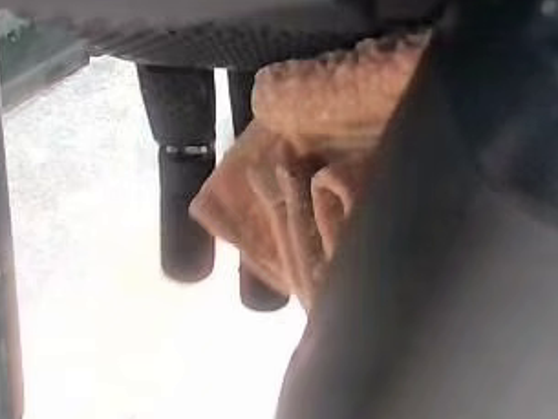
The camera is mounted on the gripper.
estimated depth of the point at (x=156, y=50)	3.4 inches
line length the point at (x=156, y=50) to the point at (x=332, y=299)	1.9 inches
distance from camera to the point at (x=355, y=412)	2.4 inches
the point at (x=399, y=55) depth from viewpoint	2.9 inches
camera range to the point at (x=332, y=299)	2.5 inches
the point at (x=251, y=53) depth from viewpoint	3.3 inches
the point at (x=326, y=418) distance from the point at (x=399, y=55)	1.8 inches
